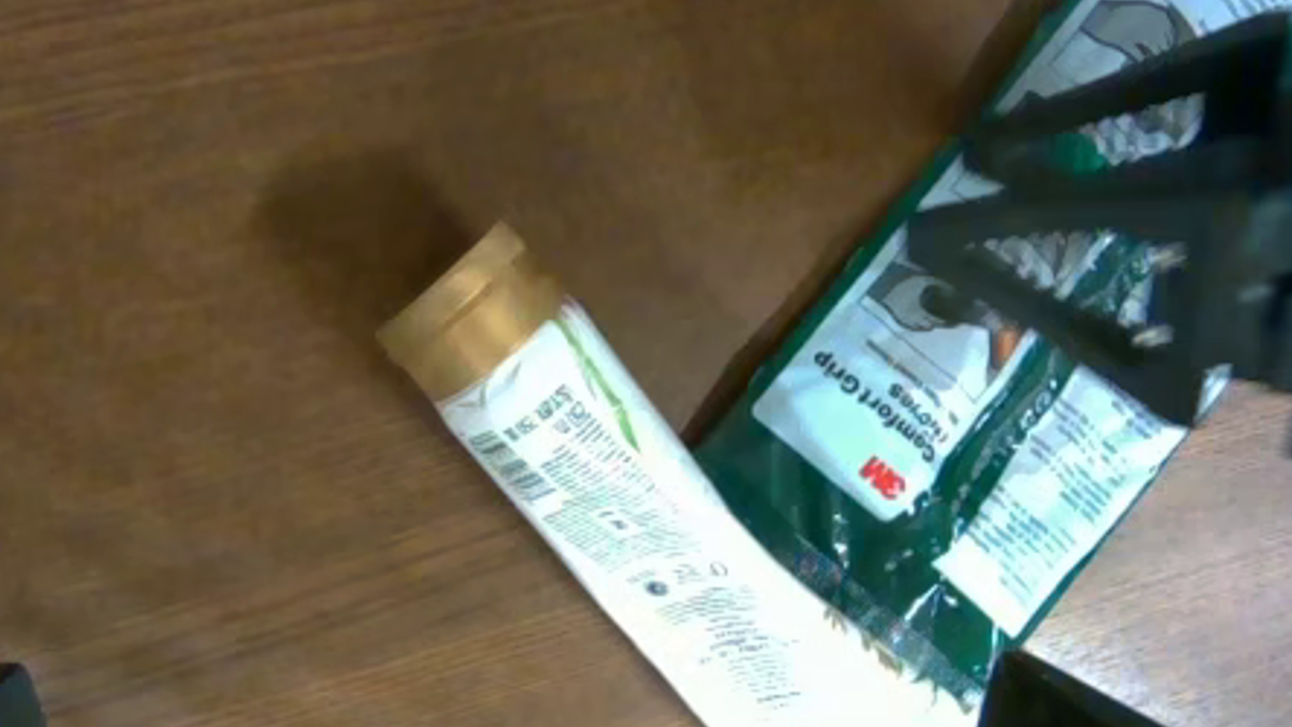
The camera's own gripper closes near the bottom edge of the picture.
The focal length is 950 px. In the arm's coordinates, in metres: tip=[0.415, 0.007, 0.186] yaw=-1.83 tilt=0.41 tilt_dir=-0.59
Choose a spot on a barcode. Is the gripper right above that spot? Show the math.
Barcode: at (504, 463)
Going straight down, the gripper lands at: (426, 444)
Error right in the picture: about 0.019 m
Error up in the picture: about 0.001 m
Picture right, in the arm's axes = (cos(yaw), sin(yaw)) = (cos(-1.83), sin(-1.83)) = (-0.256, -0.967)
Picture up, in the arm's axes = (-sin(yaw), cos(yaw)) = (0.967, -0.256)
Move = error right * picture right + error up * picture up = 0.019 * (-0.256, -0.967) + 0.001 * (0.967, -0.256) = (-0.004, -0.019) m
New position = tip + move = (0.415, 0.007) + (-0.004, -0.019) = (0.411, -0.012) m
Length of the move = sqrt((-0.004)^2 + (-0.019)^2) = 0.019 m
Lined up (within 0.02 m)? 0.019 < 0.02, so yes
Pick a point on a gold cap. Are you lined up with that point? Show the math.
Gold cap: at (493, 300)
Going straight down, the gripper lands at: (426, 444)
Error right in the picture: about 0.014 m
Error up in the picture: about 0.044 m
Picture right, in the arm's axes = (cos(yaw), sin(yaw)) = (cos(-1.83), sin(-1.83)) = (-0.256, -0.967)
Picture up, in the arm's axes = (-sin(yaw), cos(yaw)) = (0.967, -0.256)
Move = error right * picture right + error up * picture up = 0.014 * (-0.256, -0.967) + 0.044 * (0.967, -0.256) = (0.039, -0.025) m
New position = tip + move = (0.415, 0.007) + (0.039, -0.025) = (0.454, -0.018) m
Length of the move = sqrt(0.039^2 + (-0.025)^2) = 0.046 m
Lined up (within 0.02 m)? 0.046 >= 0.02, so no
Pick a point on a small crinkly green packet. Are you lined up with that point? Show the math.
Small crinkly green packet: at (932, 460)
Going straight down, the gripper lands at: (426, 444)
Error right in the picture: about 0.163 m
Error up in the picture: about -0.004 m
Picture right, in the arm's axes = (cos(yaw), sin(yaw)) = (cos(-1.83), sin(-1.83)) = (-0.256, -0.967)
Picture up, in the arm's axes = (-sin(yaw), cos(yaw)) = (0.967, -0.256)
Move = error right * picture right + error up * picture up = 0.163 * (-0.256, -0.967) + (-0.004) * (0.967, -0.256) = (-0.046, -0.157) m
New position = tip + move = (0.415, 0.007) + (-0.046, -0.157) = (0.369, -0.150) m
Length of the move = sqrt((-0.046)^2 + (-0.157)^2) = 0.164 m
Lined up (within 0.02 m)? 0.164 >= 0.02, so no
